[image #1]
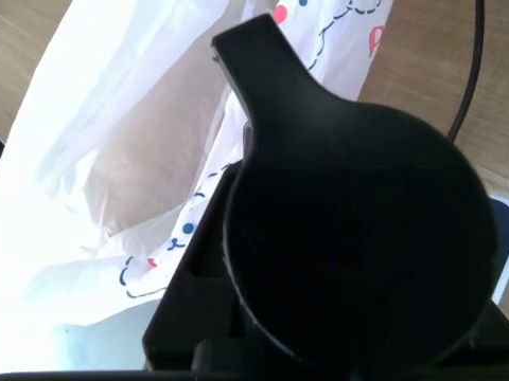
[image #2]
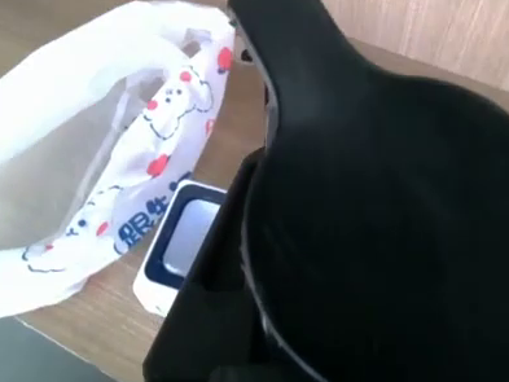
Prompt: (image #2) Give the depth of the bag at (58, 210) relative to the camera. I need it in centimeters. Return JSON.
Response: {"answer_cm": 44.6}

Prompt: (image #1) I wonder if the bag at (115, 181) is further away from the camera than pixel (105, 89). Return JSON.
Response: {"answer": true}

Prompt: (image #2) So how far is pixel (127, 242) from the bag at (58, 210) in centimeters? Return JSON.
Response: {"answer_cm": 9.8}

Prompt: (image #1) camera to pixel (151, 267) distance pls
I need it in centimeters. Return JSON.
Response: {"answer_cm": 18.6}

